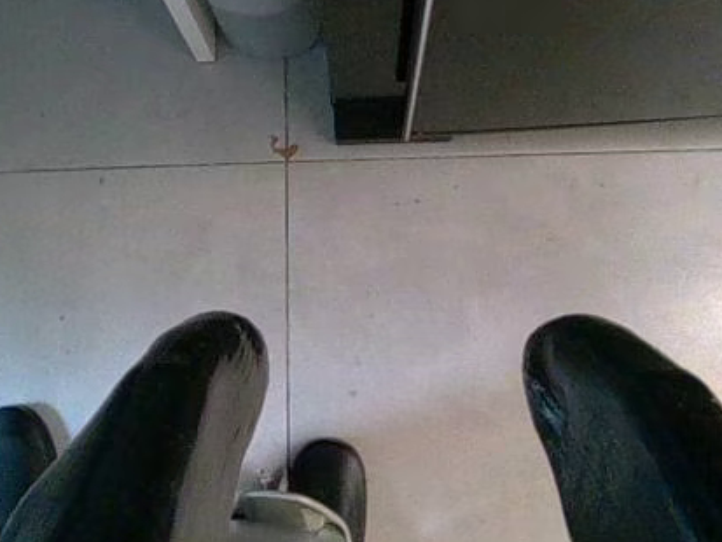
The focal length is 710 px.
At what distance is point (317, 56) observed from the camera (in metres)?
0.687

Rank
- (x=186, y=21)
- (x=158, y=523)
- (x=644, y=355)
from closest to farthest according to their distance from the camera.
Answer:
1. (x=158, y=523)
2. (x=644, y=355)
3. (x=186, y=21)

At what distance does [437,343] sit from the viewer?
64.4 centimetres

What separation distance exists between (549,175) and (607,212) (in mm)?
62

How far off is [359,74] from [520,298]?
9.82 inches

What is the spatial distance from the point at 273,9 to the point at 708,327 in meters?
0.473

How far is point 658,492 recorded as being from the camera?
2.65 inches

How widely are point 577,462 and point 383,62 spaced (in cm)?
48.2

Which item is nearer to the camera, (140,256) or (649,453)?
(649,453)

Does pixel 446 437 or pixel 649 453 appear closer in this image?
pixel 649 453

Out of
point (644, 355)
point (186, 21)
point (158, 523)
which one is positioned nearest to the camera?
point (158, 523)

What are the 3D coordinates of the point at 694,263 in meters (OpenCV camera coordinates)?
(0.304, -0.007, 0.653)

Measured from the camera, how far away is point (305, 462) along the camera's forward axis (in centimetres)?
61.1

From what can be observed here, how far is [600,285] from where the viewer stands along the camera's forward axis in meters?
0.650

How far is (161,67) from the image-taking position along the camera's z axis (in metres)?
0.700

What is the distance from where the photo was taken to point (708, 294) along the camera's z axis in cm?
64.9

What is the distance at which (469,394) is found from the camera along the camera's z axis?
25.00 inches

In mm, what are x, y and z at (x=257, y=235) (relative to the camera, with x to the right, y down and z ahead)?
(-98, -34, 668)

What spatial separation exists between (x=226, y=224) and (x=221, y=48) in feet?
0.565

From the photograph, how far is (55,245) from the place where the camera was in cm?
67.4

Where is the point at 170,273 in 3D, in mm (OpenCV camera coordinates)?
(-180, 2, 666)

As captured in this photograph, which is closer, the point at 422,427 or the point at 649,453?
the point at 649,453

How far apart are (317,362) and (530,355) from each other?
55.1 cm
